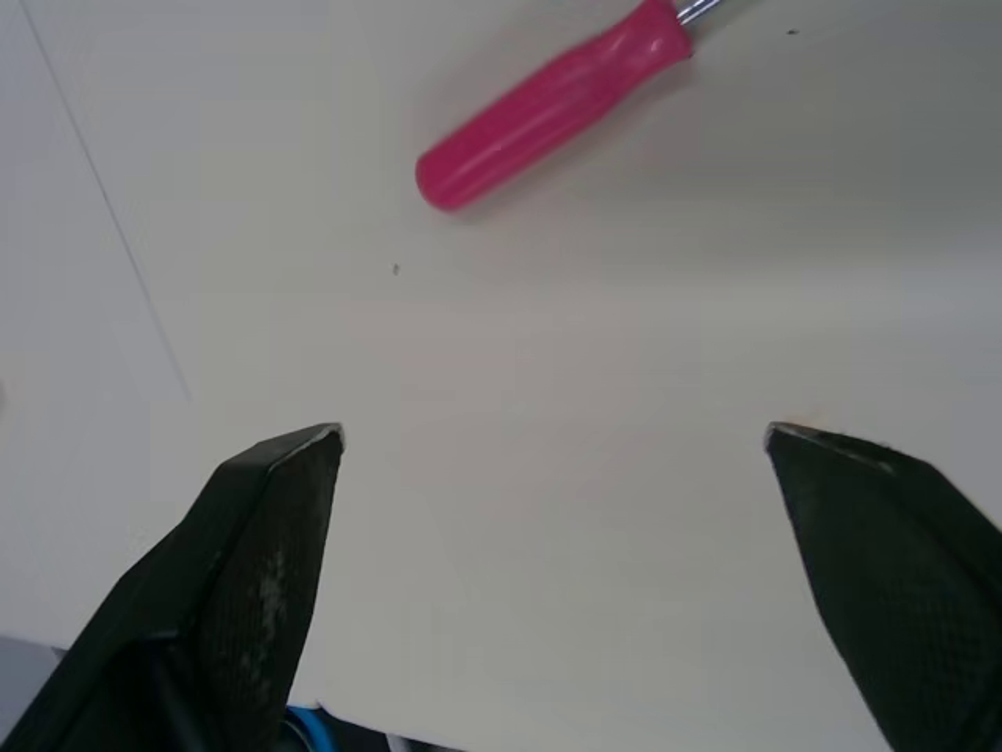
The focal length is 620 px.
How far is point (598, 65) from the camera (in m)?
0.163
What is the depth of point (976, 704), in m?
0.060
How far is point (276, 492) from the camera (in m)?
0.073
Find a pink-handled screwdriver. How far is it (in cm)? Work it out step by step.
Location: (548, 102)
Endpoints: (547, 62), (590, 124)
Span in the image = sqrt((590 - 547)**2 + (124 - 62)**2) = 75 px
Physical span ~ 2.0 cm
Distance = focal length * physical span / span in the image = 620 * 2.0 / 75 = 16.5 cm
